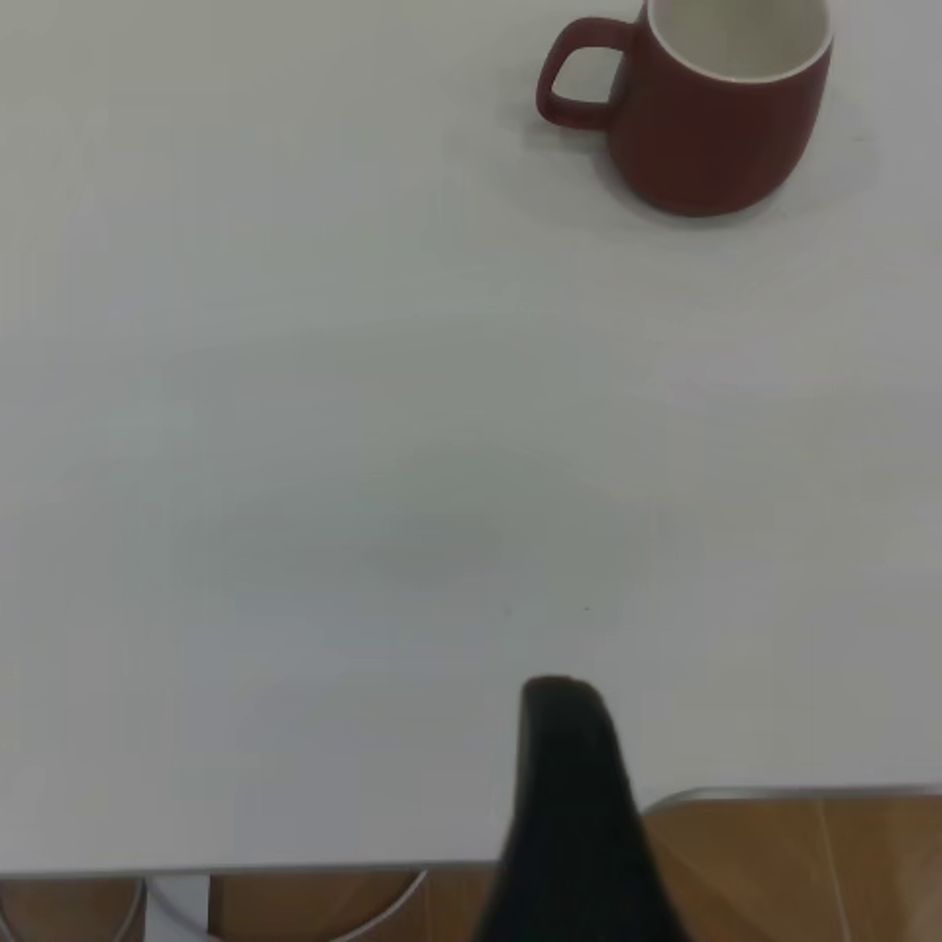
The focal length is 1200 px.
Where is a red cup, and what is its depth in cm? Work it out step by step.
Pixel: (709, 112)
Edges: (538, 107), (817, 107)
Span in pixels = 817 - 538 = 279 px
Real span ≈ 12.6 cm
Depth = focal length × real span / span in pixels = 1200 × 12.6 / 279 = 54.2 cm
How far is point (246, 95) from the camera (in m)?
0.605
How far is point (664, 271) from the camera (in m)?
0.556
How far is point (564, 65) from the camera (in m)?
0.605
